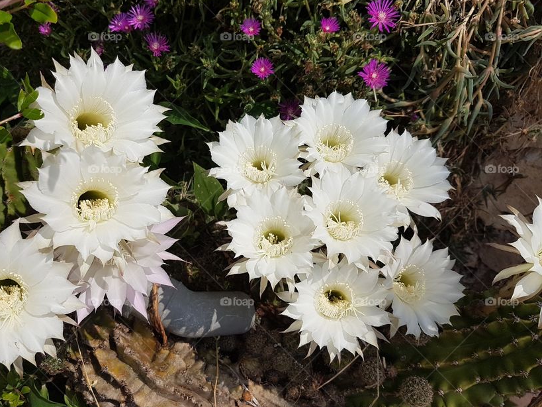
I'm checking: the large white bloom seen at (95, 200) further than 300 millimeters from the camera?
yep
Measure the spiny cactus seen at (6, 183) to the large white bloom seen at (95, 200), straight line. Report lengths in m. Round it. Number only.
0.10
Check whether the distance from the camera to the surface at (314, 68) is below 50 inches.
yep
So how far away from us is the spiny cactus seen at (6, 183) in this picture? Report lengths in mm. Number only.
579
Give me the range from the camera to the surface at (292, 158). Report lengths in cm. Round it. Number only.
57
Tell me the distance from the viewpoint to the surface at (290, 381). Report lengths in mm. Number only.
689
